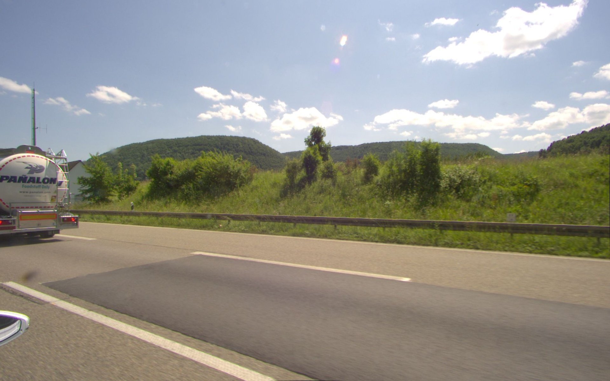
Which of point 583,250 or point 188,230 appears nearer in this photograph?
point 583,250

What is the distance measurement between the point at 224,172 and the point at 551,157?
19.4 m

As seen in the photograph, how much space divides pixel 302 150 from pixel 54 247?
1419 cm

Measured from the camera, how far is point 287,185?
20.2m

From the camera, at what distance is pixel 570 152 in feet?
51.2

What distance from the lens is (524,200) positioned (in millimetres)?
12643

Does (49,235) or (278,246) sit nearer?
(278,246)

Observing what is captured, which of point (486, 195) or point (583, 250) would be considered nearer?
point (583, 250)

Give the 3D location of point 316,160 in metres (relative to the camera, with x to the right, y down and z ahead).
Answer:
(0.73, -2.26, 20.63)

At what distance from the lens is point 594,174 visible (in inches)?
510

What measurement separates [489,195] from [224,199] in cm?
1615

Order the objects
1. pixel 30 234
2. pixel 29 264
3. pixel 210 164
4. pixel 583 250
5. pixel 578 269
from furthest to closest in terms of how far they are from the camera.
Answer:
pixel 210 164
pixel 30 234
pixel 583 250
pixel 29 264
pixel 578 269

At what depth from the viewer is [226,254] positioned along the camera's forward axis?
8587mm

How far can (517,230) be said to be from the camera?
9.31 meters

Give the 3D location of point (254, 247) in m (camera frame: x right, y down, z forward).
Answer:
(-1.62, 1.58, 9.97)

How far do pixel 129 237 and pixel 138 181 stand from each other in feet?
77.6

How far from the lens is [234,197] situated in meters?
21.2

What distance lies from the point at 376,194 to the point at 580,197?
816 cm

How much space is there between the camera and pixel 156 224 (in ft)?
59.2

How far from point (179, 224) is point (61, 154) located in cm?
685

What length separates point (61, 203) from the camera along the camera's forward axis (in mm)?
11614

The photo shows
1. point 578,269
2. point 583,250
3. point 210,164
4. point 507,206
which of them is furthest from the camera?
point 210,164

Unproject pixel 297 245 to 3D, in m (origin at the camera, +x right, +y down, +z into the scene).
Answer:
(-0.26, 1.58, 10.47)
